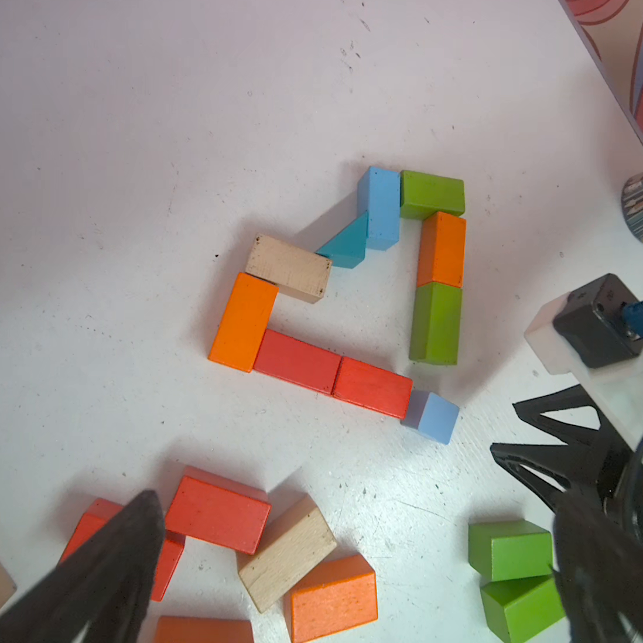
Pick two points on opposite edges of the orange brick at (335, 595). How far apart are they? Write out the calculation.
Physical size ≈ 6.1 cm
Endpoints: (284, 611), (375, 584)
Size in the image = sqrt((375 - 284)^2 + (611 - 584)^2) = 95 px
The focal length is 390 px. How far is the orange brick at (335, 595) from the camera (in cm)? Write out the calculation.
Depth = focal length * physical size / size in the image = 390 * 6.1 / 95 = 25.0 cm
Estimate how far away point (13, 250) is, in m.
0.254
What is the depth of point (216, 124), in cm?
31.4
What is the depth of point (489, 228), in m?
0.387
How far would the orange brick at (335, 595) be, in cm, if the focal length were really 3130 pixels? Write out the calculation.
Depth = focal length * physical size / size in the image = 3130 * 6.1 / 95 = 201.0 cm
